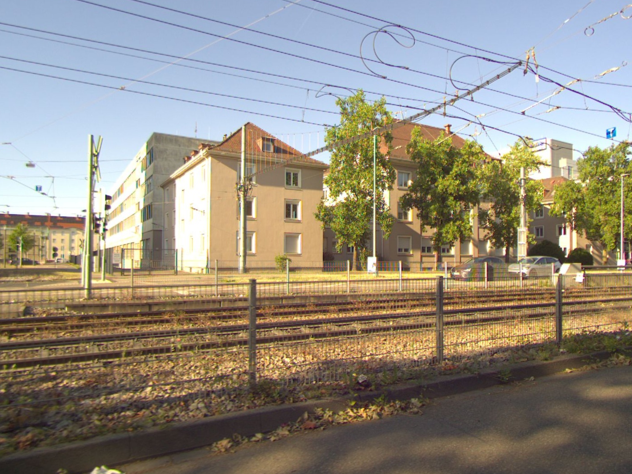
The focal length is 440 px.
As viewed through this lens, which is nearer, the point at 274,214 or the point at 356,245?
the point at 274,214

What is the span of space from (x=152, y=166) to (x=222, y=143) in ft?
89.3

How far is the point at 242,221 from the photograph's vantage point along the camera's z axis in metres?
34.6

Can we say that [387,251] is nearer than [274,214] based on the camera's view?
No

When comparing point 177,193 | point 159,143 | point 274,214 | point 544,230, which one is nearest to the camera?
point 274,214

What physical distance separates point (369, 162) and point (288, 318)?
102 feet

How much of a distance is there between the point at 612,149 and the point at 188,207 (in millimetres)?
53922

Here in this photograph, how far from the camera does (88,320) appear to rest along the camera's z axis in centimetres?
891

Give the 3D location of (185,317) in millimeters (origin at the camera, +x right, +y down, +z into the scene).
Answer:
(-2879, 1717, 9792)

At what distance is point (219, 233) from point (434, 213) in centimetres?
2185

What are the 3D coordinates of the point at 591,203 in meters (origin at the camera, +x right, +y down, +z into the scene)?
(38.01, -4.44, 60.48)

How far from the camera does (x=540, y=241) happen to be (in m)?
57.1

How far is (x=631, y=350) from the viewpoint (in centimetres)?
661

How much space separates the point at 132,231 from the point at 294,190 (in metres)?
45.7

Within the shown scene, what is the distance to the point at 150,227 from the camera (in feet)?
201

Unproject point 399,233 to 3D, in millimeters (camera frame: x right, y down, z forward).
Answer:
(9461, -406, 50234)

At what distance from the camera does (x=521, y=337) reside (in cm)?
654

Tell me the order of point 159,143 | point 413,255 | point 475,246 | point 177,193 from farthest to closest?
point 159,143, point 475,246, point 413,255, point 177,193

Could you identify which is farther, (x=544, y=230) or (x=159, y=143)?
(x=544, y=230)

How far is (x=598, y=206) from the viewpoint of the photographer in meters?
55.6

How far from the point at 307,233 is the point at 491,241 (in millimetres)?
22474

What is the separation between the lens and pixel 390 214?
40130 millimetres

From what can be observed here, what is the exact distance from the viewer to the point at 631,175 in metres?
56.4
